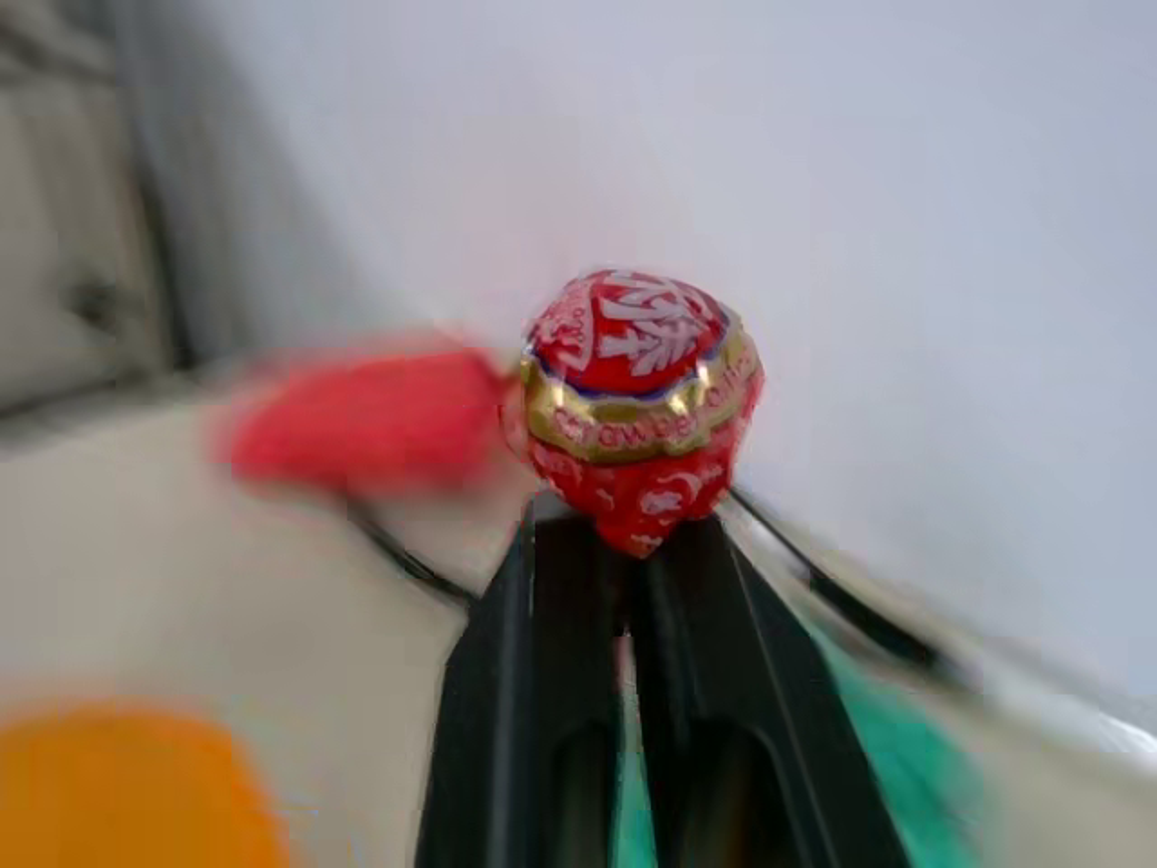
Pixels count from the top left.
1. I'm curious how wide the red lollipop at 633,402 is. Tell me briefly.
Somewhere near 2.3 centimetres.
